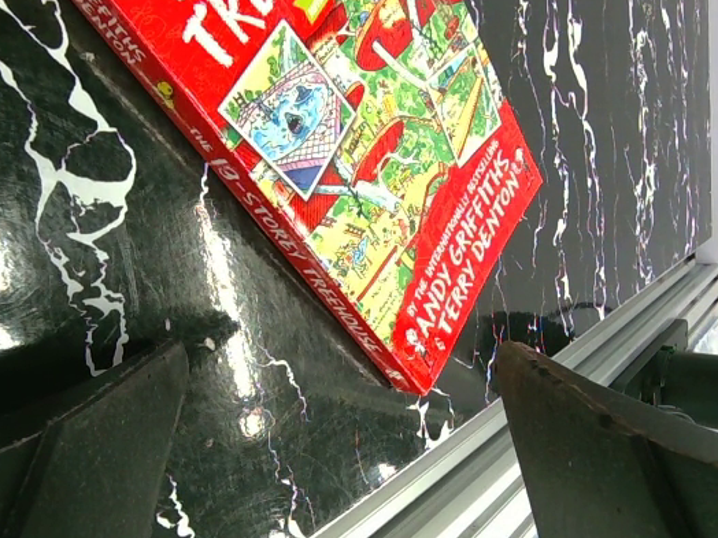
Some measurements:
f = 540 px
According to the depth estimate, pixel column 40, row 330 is 12.6 cm from the camera.
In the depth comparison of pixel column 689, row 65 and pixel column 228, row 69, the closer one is pixel column 228, row 69.
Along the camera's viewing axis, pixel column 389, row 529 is 23.3 cm out.
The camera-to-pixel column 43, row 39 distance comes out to 12.7 cm.
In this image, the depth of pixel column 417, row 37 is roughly 20.2 cm.
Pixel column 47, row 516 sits 7.8 cm from the camera.
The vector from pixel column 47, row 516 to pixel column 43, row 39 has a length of 10.8 cm.
